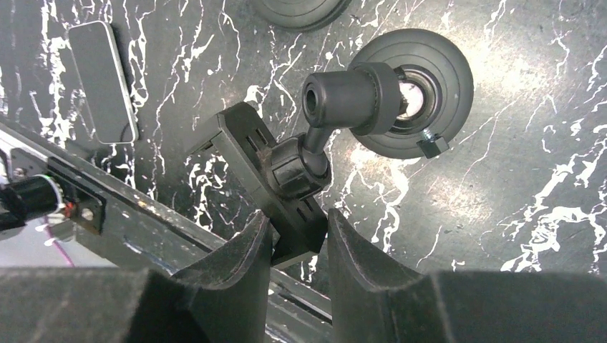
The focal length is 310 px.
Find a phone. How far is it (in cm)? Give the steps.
Location: (91, 39)
Edges: (87, 23), (118, 143)
Span in the image = sqrt((118 - 87)^2 + (143 - 23)^2) = 124 px
Real span: about 14.8 cm
Depth = focal length * real span / span in the image = 310 * 14.8 / 124 = 37.0 cm
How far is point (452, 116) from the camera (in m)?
0.27
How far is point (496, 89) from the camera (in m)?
0.26
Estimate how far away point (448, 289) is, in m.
0.03
